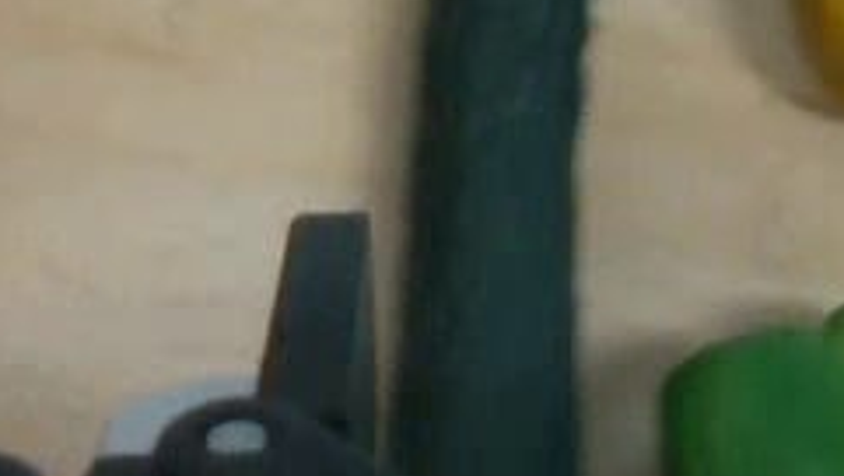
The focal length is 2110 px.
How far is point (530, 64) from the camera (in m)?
0.41
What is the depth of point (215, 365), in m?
0.42
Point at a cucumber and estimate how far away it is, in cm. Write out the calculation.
Position in the image: (506, 68)
Edges: (426, 4), (591, 11)
Apparent size = sqrt((591 - 426)^2 + (11 - 4)^2) = 165 px
True size ≈ 3.3 cm
Distance = focal length * true size / apparent size = 2110 * 3.3 / 165 = 42.2 cm
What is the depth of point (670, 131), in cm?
44.1
